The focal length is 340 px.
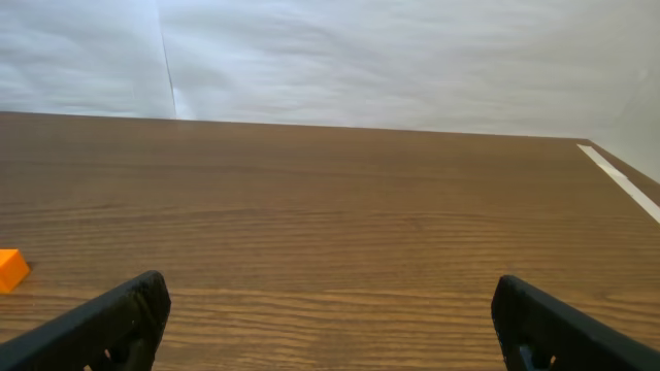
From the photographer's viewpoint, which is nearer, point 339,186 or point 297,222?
point 297,222

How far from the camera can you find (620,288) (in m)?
0.34

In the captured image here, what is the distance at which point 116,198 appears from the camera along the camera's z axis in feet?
1.34

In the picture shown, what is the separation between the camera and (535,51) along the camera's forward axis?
1.861 ft

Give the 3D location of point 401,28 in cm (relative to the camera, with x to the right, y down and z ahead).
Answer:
(11.8, -25.8, 54.0)

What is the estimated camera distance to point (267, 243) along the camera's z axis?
1.186 feet

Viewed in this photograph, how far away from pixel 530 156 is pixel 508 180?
4.75 inches

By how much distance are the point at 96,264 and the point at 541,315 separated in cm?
36.6

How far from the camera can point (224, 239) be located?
36.1 cm

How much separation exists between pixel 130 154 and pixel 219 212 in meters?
0.21

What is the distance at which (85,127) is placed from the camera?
562 mm

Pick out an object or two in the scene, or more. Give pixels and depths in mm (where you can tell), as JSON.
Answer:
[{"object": "white wall", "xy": [360, 62], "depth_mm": 568}, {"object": "orange cube", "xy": [12, 270]}]

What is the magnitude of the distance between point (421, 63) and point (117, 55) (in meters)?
0.50

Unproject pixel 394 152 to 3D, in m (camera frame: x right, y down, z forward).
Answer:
(0.111, -0.062, 0.566)

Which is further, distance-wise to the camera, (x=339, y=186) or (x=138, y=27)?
(x=138, y=27)

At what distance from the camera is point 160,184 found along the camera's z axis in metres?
0.44

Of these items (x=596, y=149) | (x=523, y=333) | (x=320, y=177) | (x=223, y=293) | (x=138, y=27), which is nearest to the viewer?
(x=523, y=333)

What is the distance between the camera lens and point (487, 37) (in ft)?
1.81
